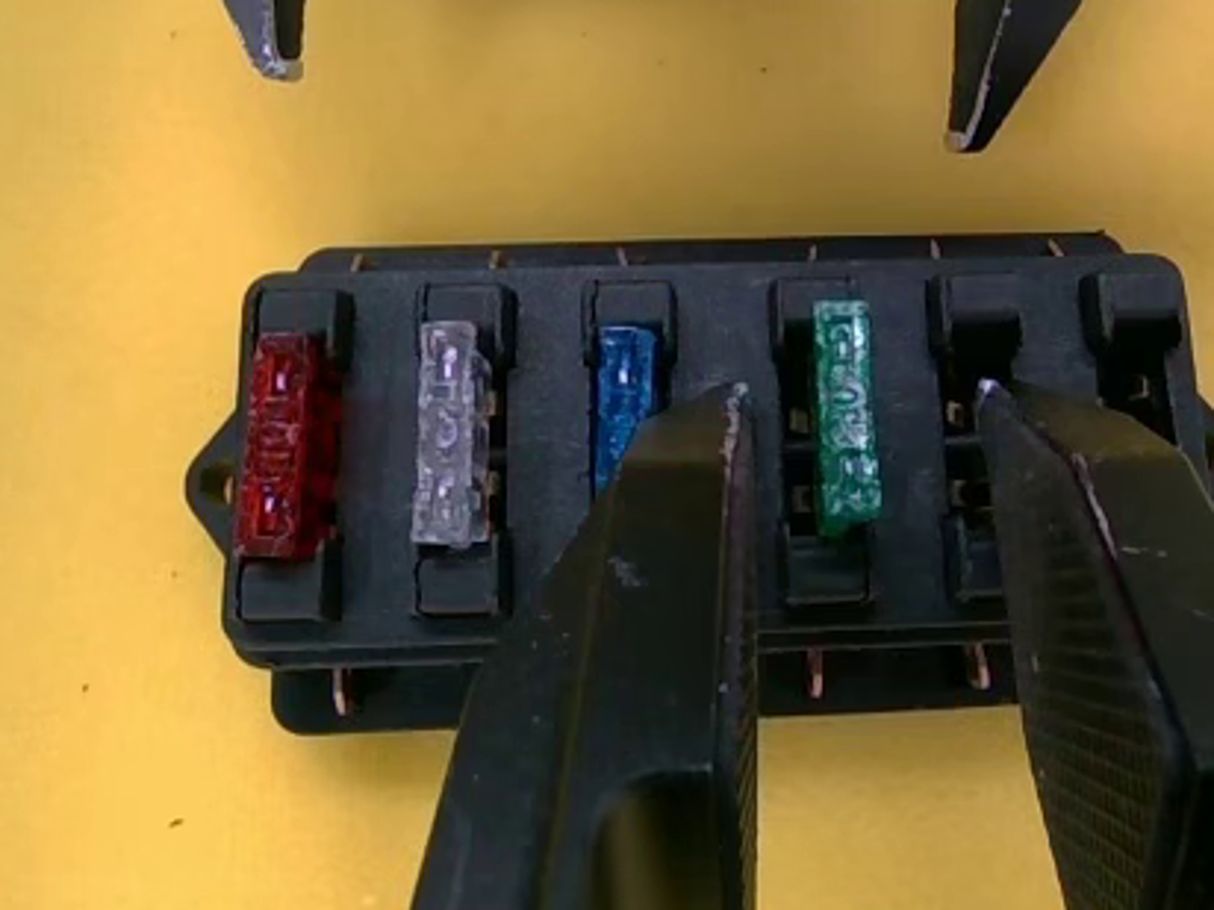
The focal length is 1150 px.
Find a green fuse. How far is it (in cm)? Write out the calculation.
Position in the image: (847, 410)
Edges: (839, 298), (851, 525)
Apparent span = √((851 − 839)² + (525 − 298)²) = 227 px
Physical span ≈ 2.1 cm
Distance from the camera = focal length × physical span / apparent span = 1150 × 2.1 / 227 = 10.6 cm
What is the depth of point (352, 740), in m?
0.123
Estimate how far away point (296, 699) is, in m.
0.114
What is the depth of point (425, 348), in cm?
10.3
